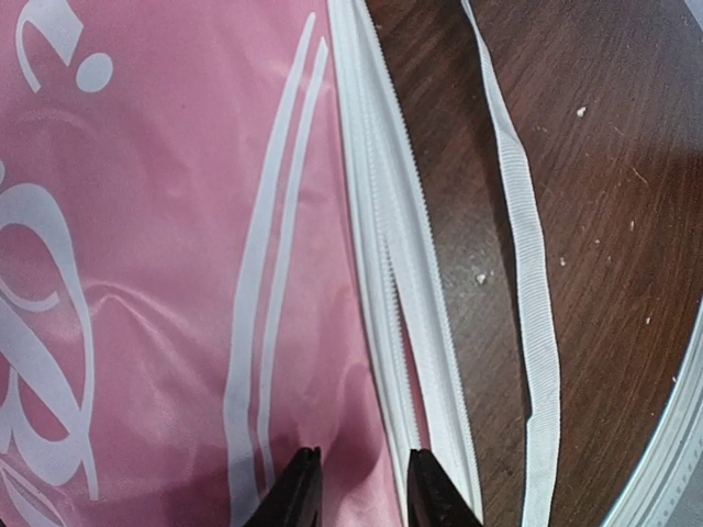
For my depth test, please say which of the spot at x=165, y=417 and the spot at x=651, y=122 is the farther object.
spot at x=651, y=122
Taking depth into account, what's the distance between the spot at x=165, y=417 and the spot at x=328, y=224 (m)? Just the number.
0.07
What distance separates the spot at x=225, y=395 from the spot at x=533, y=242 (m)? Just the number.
0.12
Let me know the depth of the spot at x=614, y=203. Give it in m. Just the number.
0.15
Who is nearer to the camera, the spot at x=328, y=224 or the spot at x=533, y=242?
spot at x=328, y=224
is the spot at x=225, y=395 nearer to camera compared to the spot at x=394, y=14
yes
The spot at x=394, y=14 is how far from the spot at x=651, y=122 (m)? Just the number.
0.18
